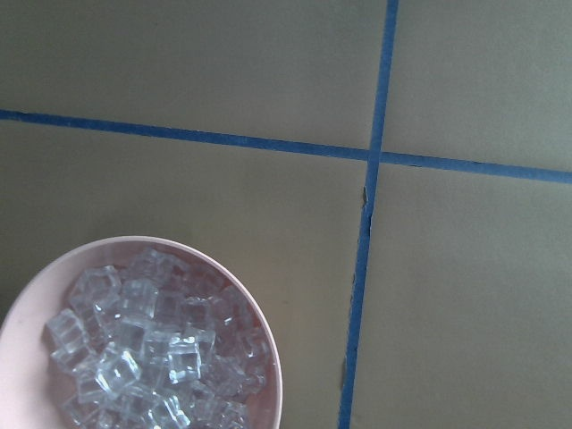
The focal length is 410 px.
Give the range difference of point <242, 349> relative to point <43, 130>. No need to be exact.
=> Around -3 inches, I think.
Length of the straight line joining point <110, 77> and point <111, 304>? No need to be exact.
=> About 9 inches.
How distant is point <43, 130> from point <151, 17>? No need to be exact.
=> roughly 6 inches
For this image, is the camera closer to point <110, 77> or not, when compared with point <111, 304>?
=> nope
